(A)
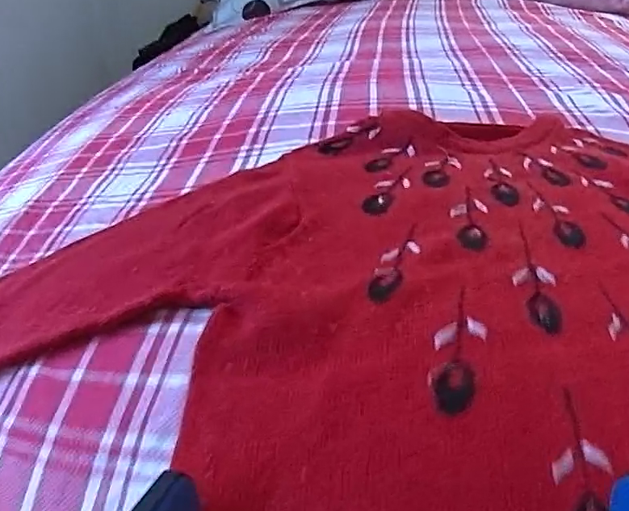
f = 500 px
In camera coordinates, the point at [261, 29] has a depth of 44.5 inches.
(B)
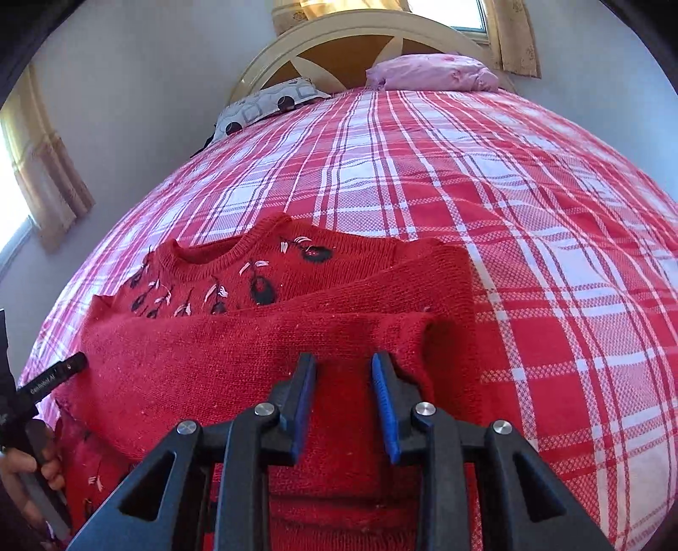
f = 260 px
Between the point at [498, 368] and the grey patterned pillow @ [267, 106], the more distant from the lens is the grey patterned pillow @ [267, 106].
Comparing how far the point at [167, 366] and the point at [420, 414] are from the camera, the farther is the point at [167, 366].
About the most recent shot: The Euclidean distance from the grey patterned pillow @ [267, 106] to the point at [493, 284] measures 49.7 inches.
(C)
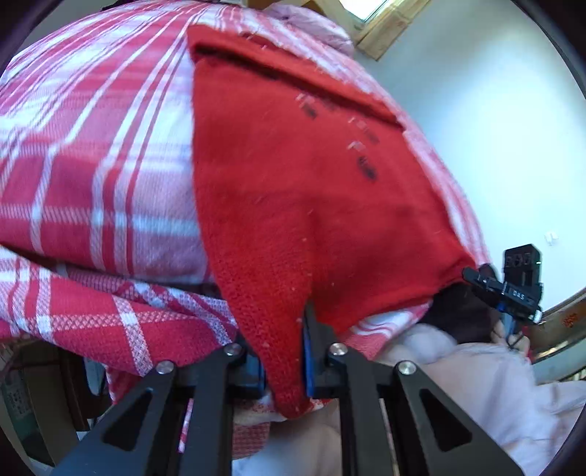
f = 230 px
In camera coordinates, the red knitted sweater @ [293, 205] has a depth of 5.2 inches.
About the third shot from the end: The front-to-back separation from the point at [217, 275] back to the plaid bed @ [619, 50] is 16.0 inches.
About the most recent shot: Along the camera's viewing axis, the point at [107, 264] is 3.6 inches out.
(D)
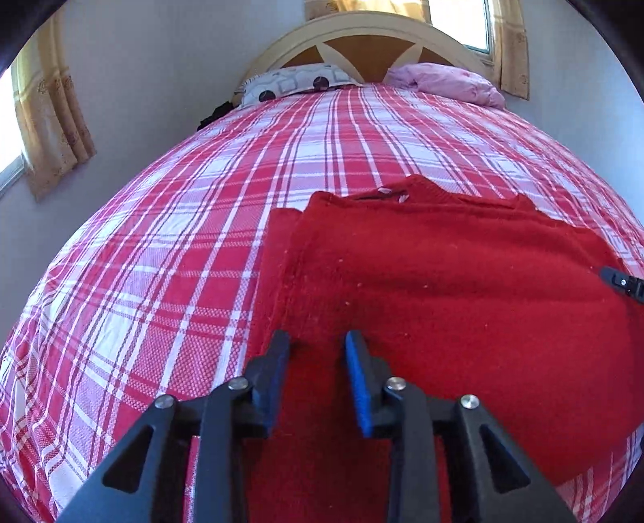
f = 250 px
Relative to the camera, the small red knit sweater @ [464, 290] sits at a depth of 5.4 inches.
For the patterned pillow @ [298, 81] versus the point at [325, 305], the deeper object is the patterned pillow @ [298, 81].
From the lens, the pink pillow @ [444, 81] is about 33.3 inches away.
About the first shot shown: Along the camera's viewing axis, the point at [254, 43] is 38.1 inches out.
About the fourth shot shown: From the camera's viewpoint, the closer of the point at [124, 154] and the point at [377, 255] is the point at [377, 255].
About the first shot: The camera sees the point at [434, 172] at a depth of 14.6 inches.
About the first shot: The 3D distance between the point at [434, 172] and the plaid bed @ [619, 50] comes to 25.0 inches.
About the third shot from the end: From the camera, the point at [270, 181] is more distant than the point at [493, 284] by 8.0 inches.
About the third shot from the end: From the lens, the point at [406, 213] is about 8.4 inches away.
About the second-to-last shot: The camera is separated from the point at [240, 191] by 4.6 inches.
